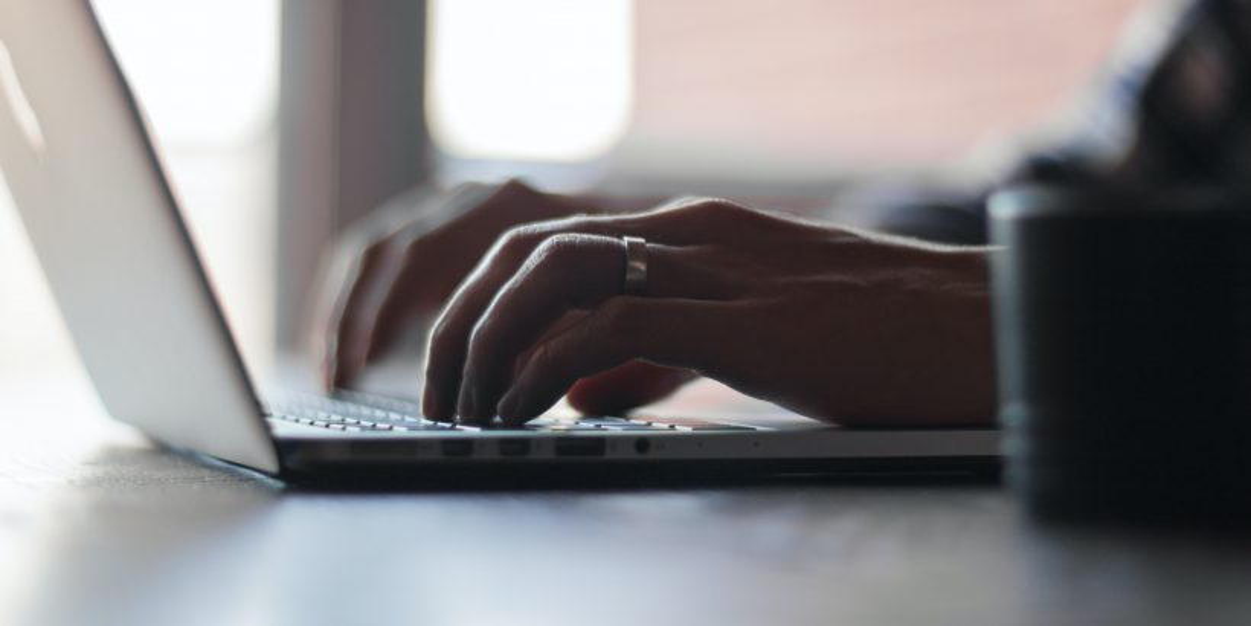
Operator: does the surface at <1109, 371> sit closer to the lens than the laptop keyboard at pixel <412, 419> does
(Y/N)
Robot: Y.
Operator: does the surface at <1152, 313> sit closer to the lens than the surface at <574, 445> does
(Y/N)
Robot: Y.
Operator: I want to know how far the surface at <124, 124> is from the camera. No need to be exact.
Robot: 41 centimeters.
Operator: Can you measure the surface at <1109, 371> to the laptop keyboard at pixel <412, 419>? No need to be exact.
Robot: 20 centimeters.
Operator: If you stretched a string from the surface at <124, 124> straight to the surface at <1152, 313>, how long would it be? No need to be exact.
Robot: 21 centimeters.
